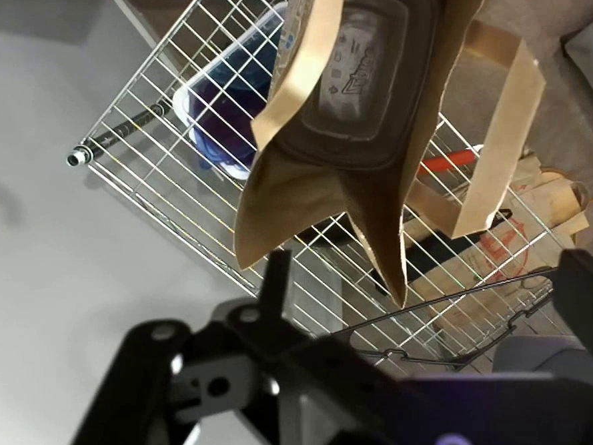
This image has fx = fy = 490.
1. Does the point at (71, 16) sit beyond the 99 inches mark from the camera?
No.
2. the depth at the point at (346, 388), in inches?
Around 3.3 inches.
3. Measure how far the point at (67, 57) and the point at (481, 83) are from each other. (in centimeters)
Around 118.9 centimeters.
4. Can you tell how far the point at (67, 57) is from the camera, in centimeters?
Around 108.0 centimeters.
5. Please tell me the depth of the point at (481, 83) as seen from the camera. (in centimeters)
Around 155.2 centimeters.
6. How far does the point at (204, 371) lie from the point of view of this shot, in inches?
Around 4.4 inches.
